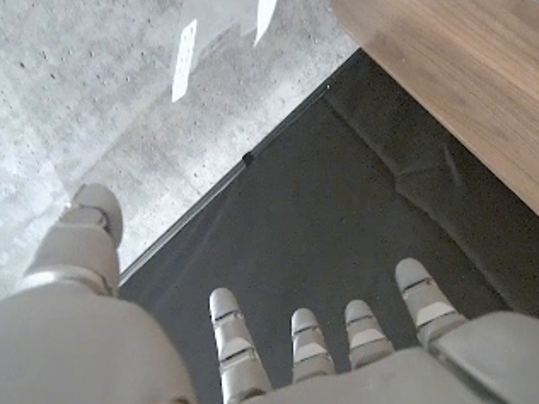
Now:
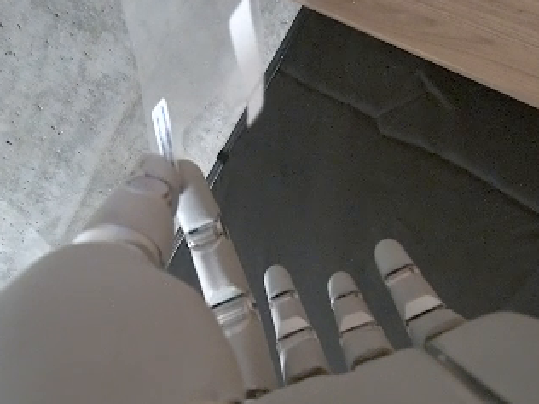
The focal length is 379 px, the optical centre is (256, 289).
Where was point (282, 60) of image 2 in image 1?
[327, 89]
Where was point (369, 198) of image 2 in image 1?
[366, 241]
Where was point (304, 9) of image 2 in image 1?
[360, 51]
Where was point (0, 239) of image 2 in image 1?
[18, 162]
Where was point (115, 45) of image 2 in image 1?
[177, 22]
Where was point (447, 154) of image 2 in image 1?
[445, 225]
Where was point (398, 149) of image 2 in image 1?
[404, 205]
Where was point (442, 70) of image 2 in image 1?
[463, 149]
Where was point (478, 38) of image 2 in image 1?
[496, 130]
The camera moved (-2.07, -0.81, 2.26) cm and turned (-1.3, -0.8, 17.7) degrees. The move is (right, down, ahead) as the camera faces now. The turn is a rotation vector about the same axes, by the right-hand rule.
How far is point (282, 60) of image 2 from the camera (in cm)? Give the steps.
In image 1: (327, 89)
Lens distortion: small, but non-square pixels can throw off triangulation
Depth by eye ≈ 83.5 cm
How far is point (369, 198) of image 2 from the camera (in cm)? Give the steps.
In image 1: (366, 241)
Lens distortion: small, but non-square pixels can throw off triangulation
Depth by eye ≈ 57.3 cm
